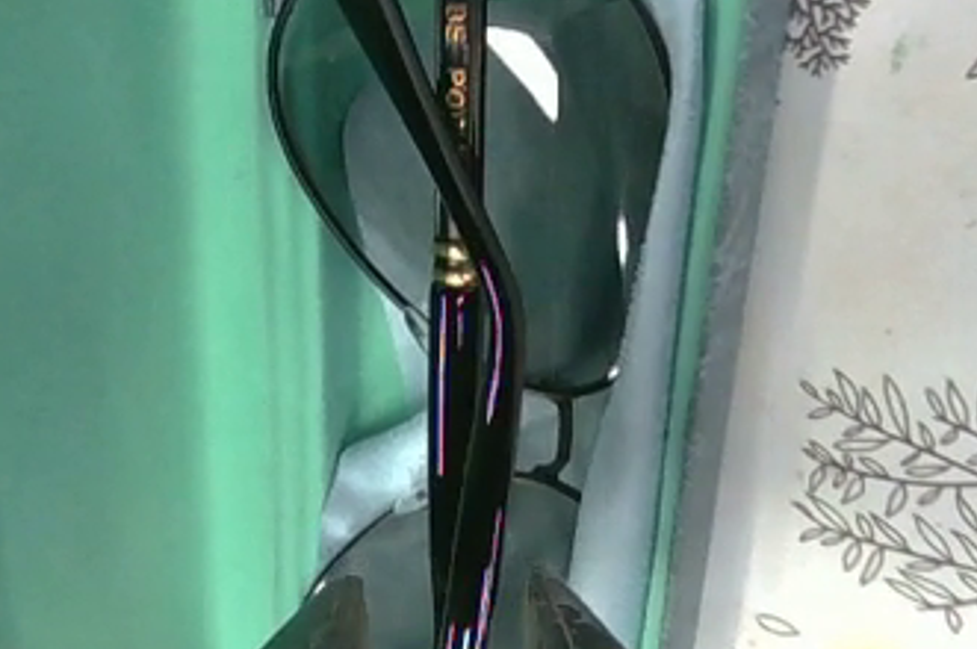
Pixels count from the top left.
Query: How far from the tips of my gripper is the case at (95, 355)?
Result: 5.7 cm
